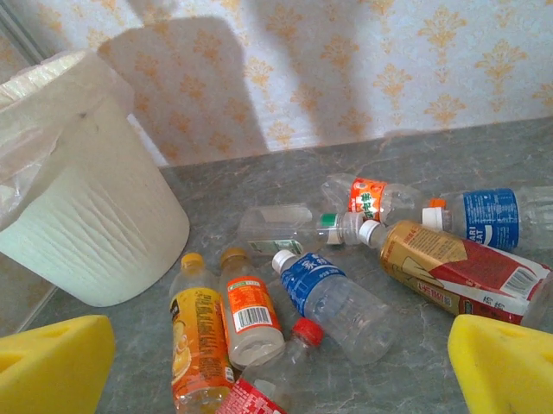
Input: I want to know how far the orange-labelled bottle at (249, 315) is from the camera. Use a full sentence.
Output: Judging by eye, the orange-labelled bottle at (249, 315) is 34.4 cm from the camera.
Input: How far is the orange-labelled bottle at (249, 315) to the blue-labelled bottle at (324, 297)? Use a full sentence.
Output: The direct distance between the orange-labelled bottle at (249, 315) and the blue-labelled bottle at (324, 297) works out to 7.9 cm.
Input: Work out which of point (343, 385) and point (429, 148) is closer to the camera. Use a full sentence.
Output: Between point (343, 385) and point (429, 148), the lens is nearest to point (343, 385).
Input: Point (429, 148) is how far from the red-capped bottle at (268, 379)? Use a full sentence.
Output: Going straight from the red-capped bottle at (268, 379) to point (429, 148) covers 41.3 cm.
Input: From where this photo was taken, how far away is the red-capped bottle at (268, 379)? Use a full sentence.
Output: The range from the camera to the red-capped bottle at (268, 379) is 30.5 cm.
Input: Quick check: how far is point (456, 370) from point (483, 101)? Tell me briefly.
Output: The 3D distance between point (456, 370) and point (483, 101) comes to 52.5 cm.
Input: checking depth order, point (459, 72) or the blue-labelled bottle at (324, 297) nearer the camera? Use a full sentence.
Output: Measured from the camera, the closer of point (459, 72) and the blue-labelled bottle at (324, 297) is the blue-labelled bottle at (324, 297).
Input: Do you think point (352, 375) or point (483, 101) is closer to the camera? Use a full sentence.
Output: Between point (352, 375) and point (483, 101), the one closer to the camera is point (352, 375).
